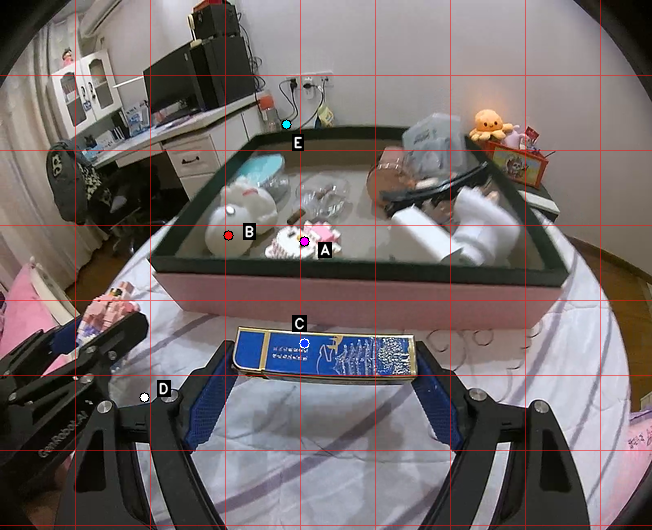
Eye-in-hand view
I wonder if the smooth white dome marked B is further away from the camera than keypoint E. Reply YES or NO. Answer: NO
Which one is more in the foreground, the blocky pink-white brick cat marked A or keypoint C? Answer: Keypoint C is in front.
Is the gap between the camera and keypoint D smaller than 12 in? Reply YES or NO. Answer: YES
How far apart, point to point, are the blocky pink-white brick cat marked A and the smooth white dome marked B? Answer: The distance is about 2.4 in.
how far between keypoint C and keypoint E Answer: They're about 56.8 in apart.
